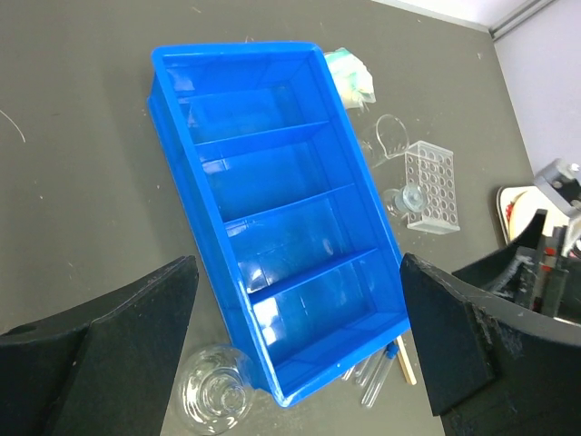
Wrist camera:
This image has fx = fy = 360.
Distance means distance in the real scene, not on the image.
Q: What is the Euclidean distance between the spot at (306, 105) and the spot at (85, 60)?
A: 255 millimetres
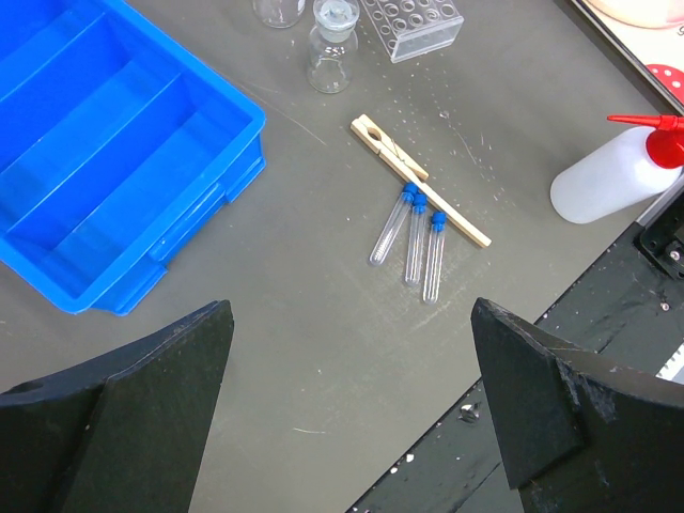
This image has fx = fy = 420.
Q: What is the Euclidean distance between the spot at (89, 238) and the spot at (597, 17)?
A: 582 millimetres
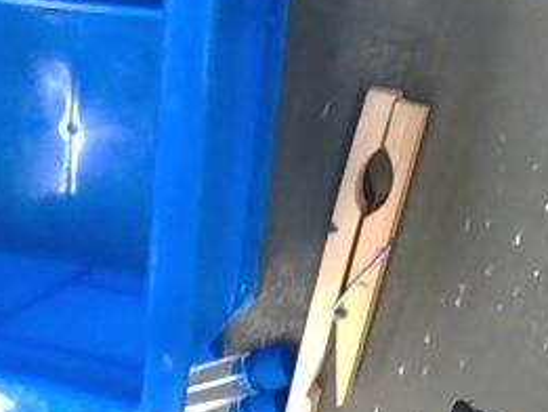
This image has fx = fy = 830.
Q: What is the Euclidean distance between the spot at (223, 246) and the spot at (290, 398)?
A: 66 millimetres
